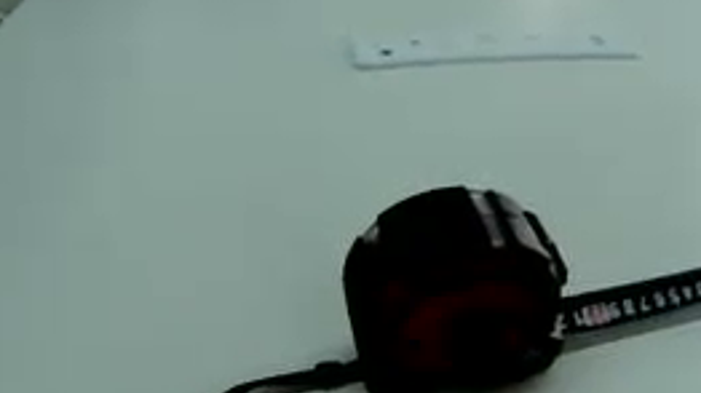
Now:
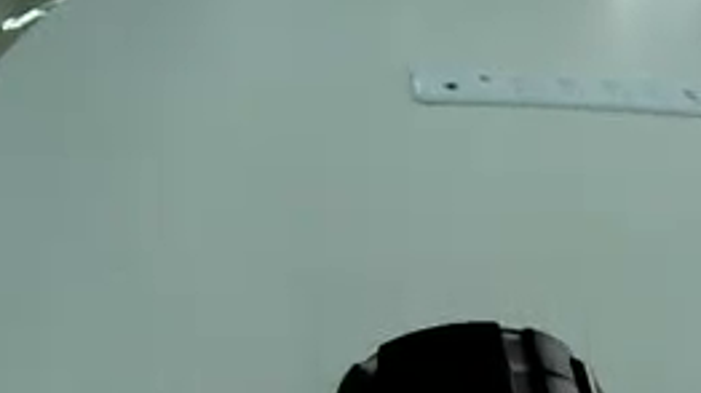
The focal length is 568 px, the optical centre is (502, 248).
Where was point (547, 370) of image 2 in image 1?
[507, 213]
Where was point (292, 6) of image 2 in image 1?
[229, 1]
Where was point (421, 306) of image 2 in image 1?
hidden
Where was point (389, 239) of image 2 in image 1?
[354, 174]
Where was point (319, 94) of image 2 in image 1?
[271, 70]
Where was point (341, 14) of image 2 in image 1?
[275, 3]
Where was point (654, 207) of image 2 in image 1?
[576, 130]
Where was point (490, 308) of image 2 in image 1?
hidden
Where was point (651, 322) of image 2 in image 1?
[585, 215]
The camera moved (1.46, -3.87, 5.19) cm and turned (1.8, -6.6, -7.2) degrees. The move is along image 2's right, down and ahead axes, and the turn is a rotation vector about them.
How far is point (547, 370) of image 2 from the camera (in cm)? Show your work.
Match in image 1: (507, 213)
Lens distortion: small
Without the rotation = (507, 213) rotated by (-1.8, 6.6, 7.2) degrees = (576, 236)
Disparity in y = 236 − 370 = -134 px
Pixels from centre = 236 − 248 = -12 px
Depth = (focal length × move down − pixels from centre × move ahead) ÷ disparity = (568 × (-3.87) − (-12) × 5.19) ÷ (-134) = (-2198.16 − (-62.28)) ÷ (-134) = -2135.88 ÷ (-134) = 15.9 cm
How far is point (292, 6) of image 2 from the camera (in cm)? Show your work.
Match in image 1: (229, 1)
Lens distortion: too large to triangulate
Depth ≈ 52.7 cm
